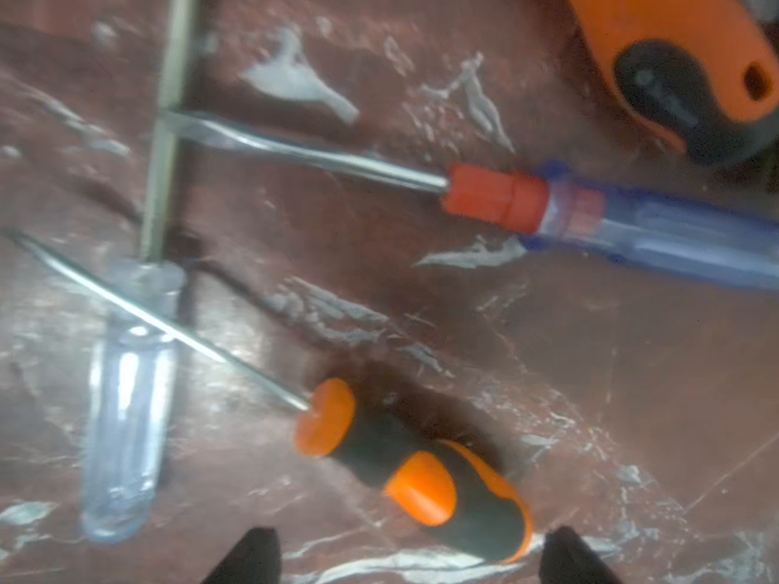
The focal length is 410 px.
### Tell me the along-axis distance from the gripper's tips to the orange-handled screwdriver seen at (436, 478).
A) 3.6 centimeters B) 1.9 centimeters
B) 1.9 centimeters

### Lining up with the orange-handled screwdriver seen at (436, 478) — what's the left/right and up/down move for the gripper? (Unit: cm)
Right: 0.7 centimeters; up: 0.1 centimeters.

